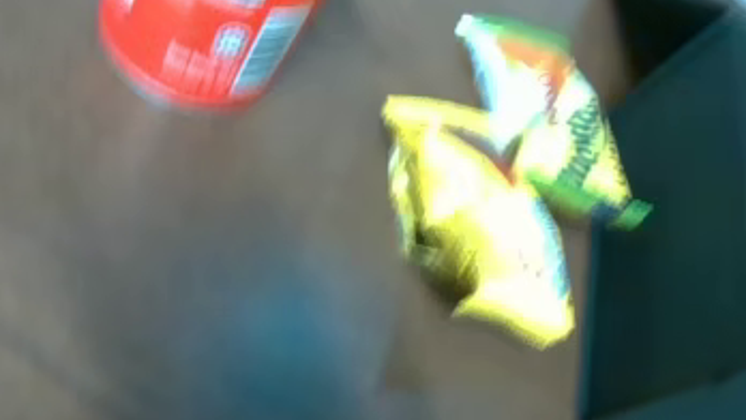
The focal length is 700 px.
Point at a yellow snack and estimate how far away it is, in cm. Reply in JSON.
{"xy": [476, 230], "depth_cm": 24.5}
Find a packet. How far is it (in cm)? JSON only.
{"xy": [549, 125], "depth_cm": 29.1}
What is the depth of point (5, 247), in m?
0.190
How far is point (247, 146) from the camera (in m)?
0.246
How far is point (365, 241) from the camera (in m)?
0.253
